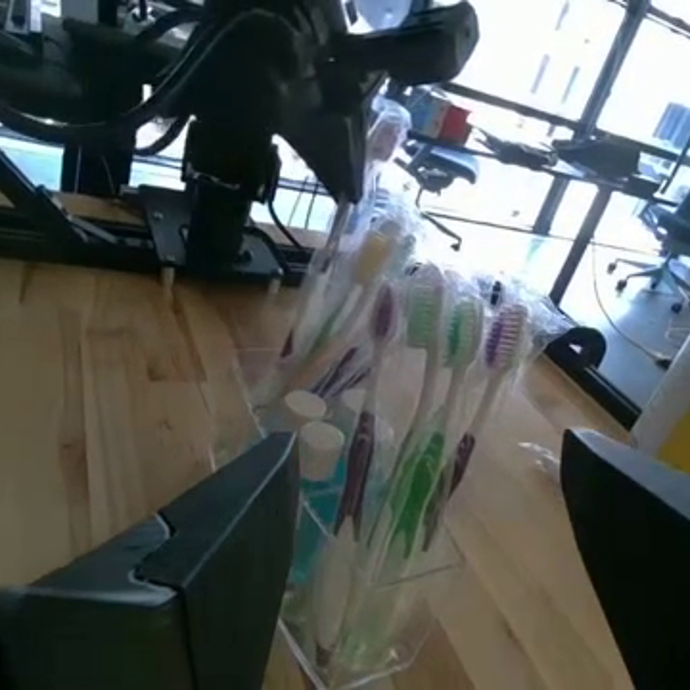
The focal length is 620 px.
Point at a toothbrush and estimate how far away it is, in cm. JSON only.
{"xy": [338, 556], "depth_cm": 28.3}
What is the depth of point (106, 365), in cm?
45.0
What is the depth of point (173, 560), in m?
0.06
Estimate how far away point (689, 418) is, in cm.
45.0
